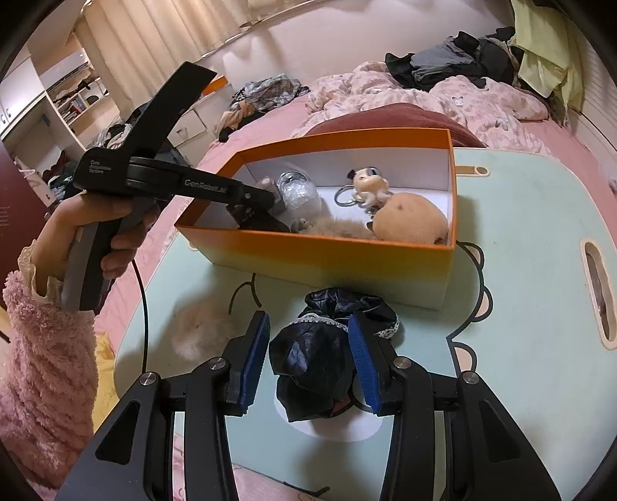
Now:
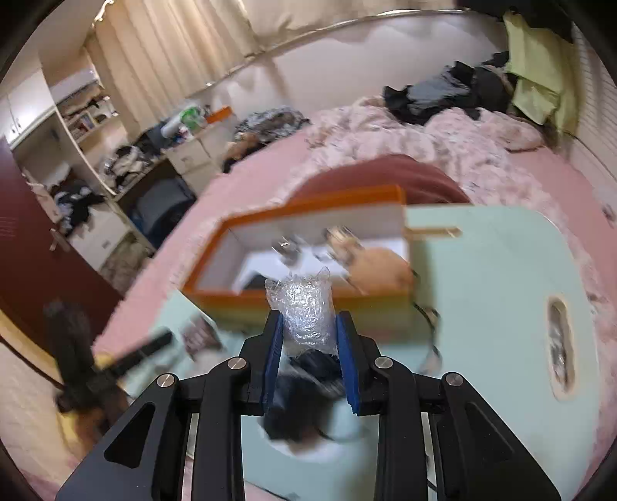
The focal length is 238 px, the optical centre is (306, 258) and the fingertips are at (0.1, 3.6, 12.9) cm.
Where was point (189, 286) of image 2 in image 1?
[188, 224]
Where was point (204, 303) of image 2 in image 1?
[205, 242]
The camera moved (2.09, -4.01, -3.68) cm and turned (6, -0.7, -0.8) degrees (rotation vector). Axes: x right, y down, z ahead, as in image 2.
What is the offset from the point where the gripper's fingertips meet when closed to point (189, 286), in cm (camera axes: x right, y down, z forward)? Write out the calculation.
Same point in image 1: (188, 224)
Lens distortion: too large to triangulate
Estimated depth ≈ 24.8 cm
Right of the camera ≈ -13.4 cm
Down from the camera ≈ 3.2 cm
From the fingertips = (right, down, depth) - fingertips = (-13.4, 3.2, 24.8) - (0.1, 3.6, 12.9) = (-13.5, -0.4, 11.9) cm
Between the fingers? no
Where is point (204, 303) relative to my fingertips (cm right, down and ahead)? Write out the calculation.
Same point in image 1: (205, 242)
Lens distortion: too large to triangulate
Estimated depth ≈ 23.8 cm
Right of the camera ≈ -11.1 cm
Down from the camera ≈ 4.8 cm
From the fingertips = (right, down, depth) - fingertips = (-11.1, 4.8, 23.8) - (0.1, 3.6, 12.9) = (-11.2, 1.2, 10.9) cm
Between the fingers? no
